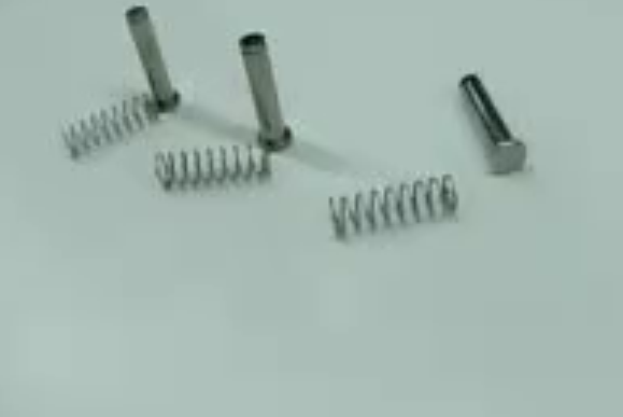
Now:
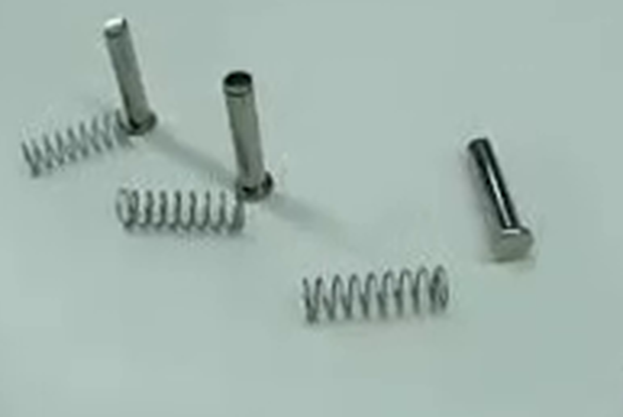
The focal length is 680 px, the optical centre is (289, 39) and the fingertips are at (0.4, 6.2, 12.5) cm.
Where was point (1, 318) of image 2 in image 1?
[46, 292]
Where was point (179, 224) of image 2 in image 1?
[213, 178]
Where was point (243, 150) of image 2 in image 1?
[262, 106]
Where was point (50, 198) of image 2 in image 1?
[89, 175]
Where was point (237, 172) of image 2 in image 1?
[258, 128]
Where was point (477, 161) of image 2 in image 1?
[469, 94]
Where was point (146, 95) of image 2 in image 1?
[169, 75]
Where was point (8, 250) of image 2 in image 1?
[58, 223]
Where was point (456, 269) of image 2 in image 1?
[462, 179]
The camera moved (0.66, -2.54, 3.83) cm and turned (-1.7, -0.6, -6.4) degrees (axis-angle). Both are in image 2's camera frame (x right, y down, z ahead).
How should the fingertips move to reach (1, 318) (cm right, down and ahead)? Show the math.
Match in image 1: (46, 292)
Lens distortion: too large to triangulate
Depth by eye ≈ 23.3 cm
Right of the camera ≈ -11.3 cm
Down from the camera ≈ 10.9 cm
From the fingertips = (right, down, depth) - fingertips = (-11.3, 10.9, 23.3) - (0.4, 6.2, 12.5) = (-11.7, 4.7, 10.8) cm
Between the fingers? no
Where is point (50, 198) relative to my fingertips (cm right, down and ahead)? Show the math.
Match in image 1: (89, 175)
Lens distortion: too large to triangulate
Depth by eye ≈ 28.6 cm
Right of the camera ≈ -10.8 cm
Down from the camera ≈ 7.1 cm
From the fingertips = (right, down, depth) - fingertips = (-10.8, 7.1, 28.6) - (0.4, 6.2, 12.5) = (-11.2, 0.9, 16.1) cm
Between the fingers? no
